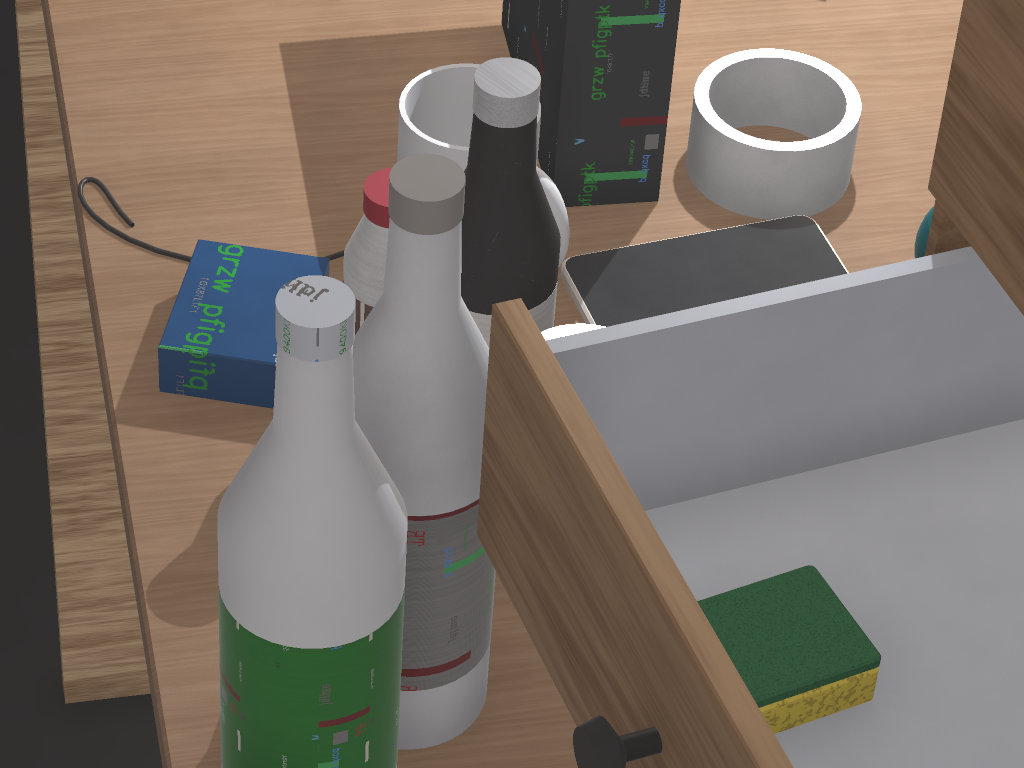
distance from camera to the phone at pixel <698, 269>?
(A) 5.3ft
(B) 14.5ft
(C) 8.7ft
A
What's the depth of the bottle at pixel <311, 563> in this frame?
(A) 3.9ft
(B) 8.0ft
A
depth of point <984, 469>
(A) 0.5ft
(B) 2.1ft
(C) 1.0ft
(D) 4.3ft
D
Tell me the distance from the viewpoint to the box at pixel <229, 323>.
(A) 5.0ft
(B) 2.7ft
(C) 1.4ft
A
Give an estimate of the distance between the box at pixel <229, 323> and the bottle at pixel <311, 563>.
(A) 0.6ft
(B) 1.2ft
B
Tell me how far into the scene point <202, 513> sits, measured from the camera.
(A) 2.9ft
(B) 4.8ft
B
